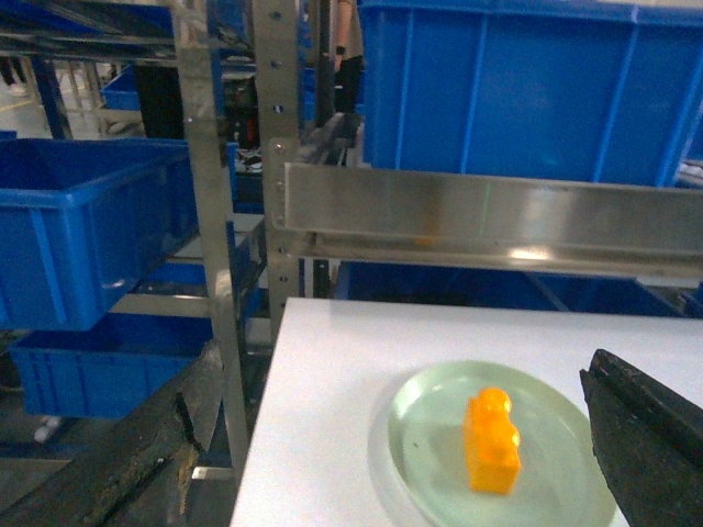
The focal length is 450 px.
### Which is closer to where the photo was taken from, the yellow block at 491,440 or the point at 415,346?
The yellow block at 491,440.

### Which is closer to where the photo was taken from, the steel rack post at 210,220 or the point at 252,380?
The steel rack post at 210,220.

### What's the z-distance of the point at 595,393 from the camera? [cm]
9.9 cm.

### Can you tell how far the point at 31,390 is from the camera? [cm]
91.0 cm.

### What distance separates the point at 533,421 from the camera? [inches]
15.6 in.

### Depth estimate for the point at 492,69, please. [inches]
15.9 in.

